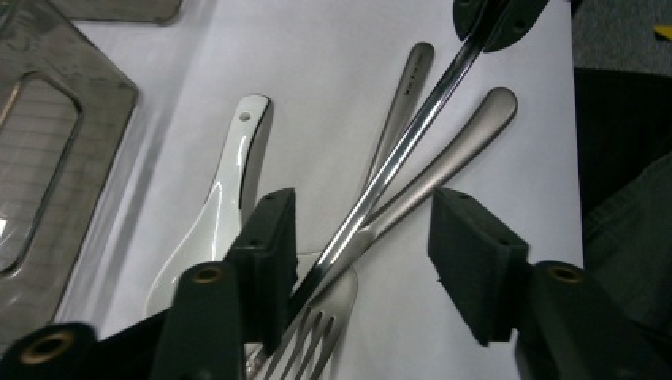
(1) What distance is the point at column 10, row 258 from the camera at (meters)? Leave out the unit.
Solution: 0.142
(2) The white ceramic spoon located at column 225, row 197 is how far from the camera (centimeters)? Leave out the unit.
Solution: 17.2
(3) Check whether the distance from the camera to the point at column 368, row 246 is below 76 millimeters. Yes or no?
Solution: No
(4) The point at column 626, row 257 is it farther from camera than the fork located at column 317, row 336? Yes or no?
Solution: Yes
